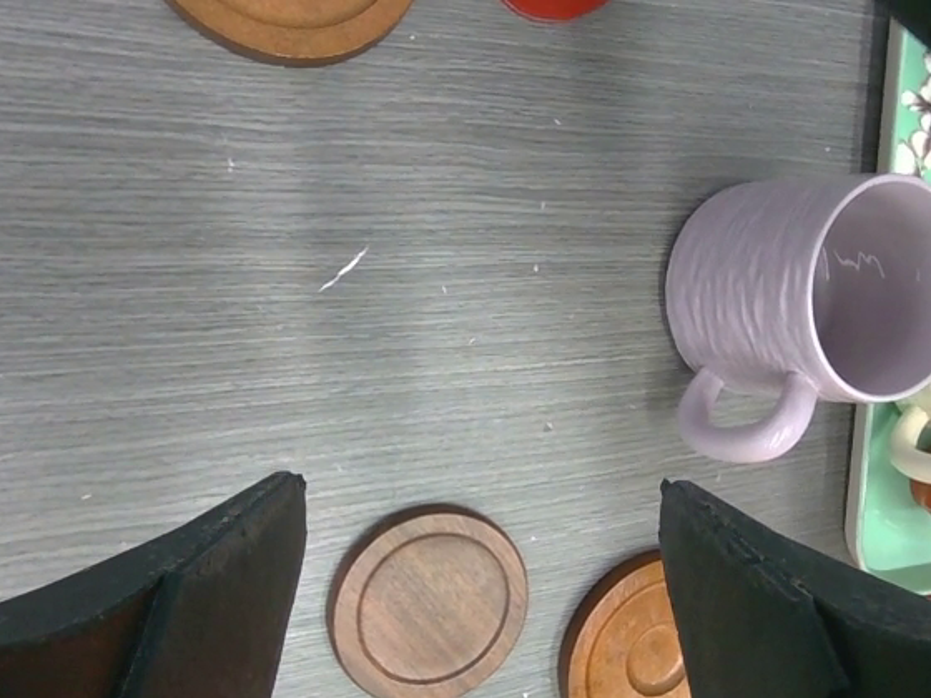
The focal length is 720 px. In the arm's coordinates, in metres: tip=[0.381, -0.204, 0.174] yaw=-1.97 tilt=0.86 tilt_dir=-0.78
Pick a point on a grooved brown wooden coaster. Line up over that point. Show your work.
Grooved brown wooden coaster: pixel (283, 37)
Spot straight below the gripper: (336, 415)
Error right in the image ≈ -0.020 m
Error up in the image ≈ 0.138 m
Image right, in the arm's axes = (cos(yaw), sin(yaw)) = (cos(-1.97), sin(-1.97)) = (-0.389, -0.921)
Image up, in the arm's axes = (-sin(yaw), cos(yaw)) = (0.921, -0.389)
Move = error right × image right + error up × image up = -0.020 × (-0.389, -0.921) + 0.138 × (0.921, -0.389) = (0.135, -0.035) m
Goal = tip + move = (0.381, -0.204) + (0.135, -0.035) = (0.516, -0.239) m
Distance to move = √(0.135² + (-0.035)²) = 0.139 m
Lined up before moving (within 0.02 m)? 0.139 ≥ 0.02, so no
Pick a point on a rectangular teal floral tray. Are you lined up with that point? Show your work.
Rectangular teal floral tray: pixel (905, 549)
Spot straight below the gripper: (336, 415)
Error right in the image ≈ 0.332 m
Error up in the image ≈ -0.094 m
Image right, in the arm's axes = (cos(yaw), sin(yaw)) = (cos(-1.97), sin(-1.97)) = (-0.389, -0.921)
Image up, in the arm's axes = (-sin(yaw), cos(yaw)) = (0.921, -0.389)
Move = error right × image right + error up × image up = 0.332 × (-0.389, -0.921) + (-0.094) × (0.921, -0.389) = (-0.216, -0.269) m
Goal = tip + move = (0.381, -0.204) + (-0.216, -0.269) = (0.165, -0.473) m
Distance to move = √((-0.216)² + (-0.269)²) = 0.345 m
Lined up (within 0.02 m)? 0.345 ≥ 0.02, so no
